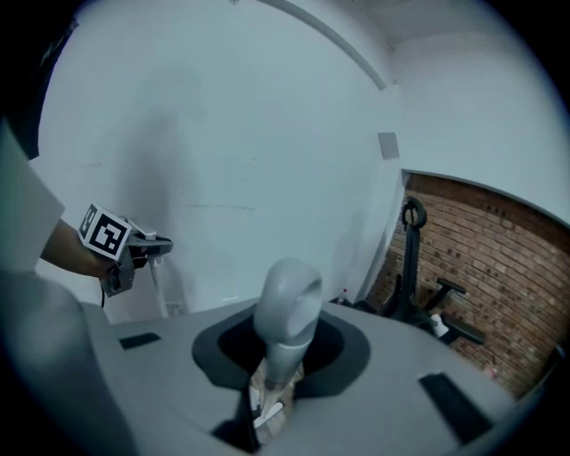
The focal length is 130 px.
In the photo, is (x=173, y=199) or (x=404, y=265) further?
(x=404, y=265)

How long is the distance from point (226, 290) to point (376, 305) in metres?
1.452

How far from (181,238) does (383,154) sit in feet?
4.831

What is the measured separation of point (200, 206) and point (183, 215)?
0.076 m

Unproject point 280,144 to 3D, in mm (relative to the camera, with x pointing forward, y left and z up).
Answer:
(532, 19, 370)

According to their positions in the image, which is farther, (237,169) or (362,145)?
(362,145)

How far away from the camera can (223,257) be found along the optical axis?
0.573m

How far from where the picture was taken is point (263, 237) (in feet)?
2.098

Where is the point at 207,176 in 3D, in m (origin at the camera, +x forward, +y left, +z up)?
(0.441, 0.291, 0.195)

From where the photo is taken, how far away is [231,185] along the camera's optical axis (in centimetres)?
49.5

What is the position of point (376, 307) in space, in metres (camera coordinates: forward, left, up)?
(1.152, -0.965, -0.835)

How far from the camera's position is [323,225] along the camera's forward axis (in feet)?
2.683

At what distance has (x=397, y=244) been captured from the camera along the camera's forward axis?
3.356 ft

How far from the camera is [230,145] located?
1.446ft

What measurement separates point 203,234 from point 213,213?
3.86 inches

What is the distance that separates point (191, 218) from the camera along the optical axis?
457 mm

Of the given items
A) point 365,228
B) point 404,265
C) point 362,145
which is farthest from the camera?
point 365,228

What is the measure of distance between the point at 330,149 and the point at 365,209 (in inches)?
23.97

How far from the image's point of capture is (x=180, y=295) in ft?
1.677

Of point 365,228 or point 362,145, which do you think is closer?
point 362,145

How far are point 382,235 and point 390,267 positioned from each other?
369 mm

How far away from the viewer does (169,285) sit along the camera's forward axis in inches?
18.67

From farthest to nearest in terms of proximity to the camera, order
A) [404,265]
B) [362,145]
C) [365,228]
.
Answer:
[365,228] → [362,145] → [404,265]
